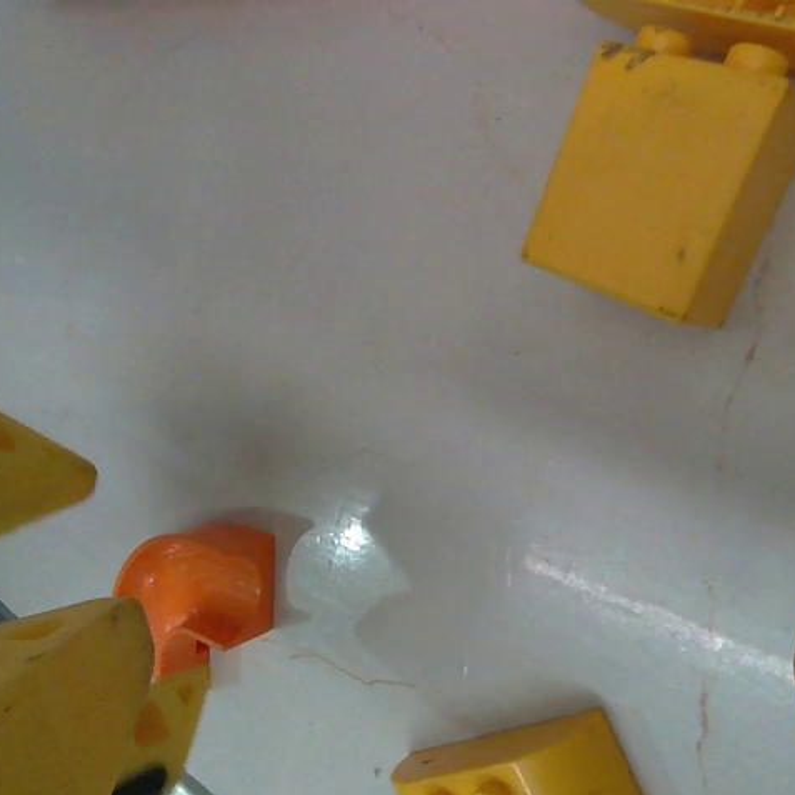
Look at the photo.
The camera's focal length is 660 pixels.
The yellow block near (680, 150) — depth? 4.0 in
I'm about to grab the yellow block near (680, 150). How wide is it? 1.6 in
